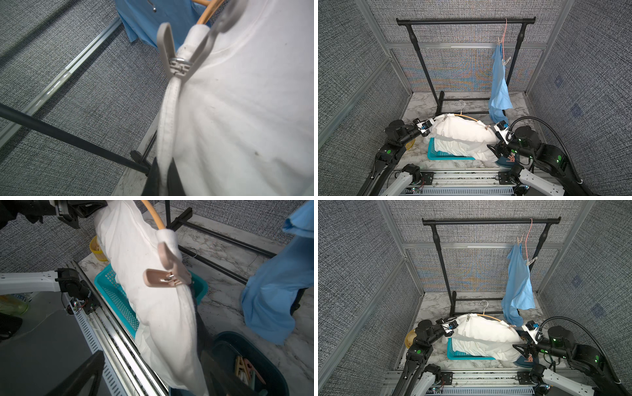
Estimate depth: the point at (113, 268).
around 24.6 cm
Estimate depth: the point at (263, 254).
around 46.4 cm
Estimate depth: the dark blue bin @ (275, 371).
around 25.0 cm
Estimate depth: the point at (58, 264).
around 66.5 cm
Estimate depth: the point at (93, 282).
around 57.8 cm
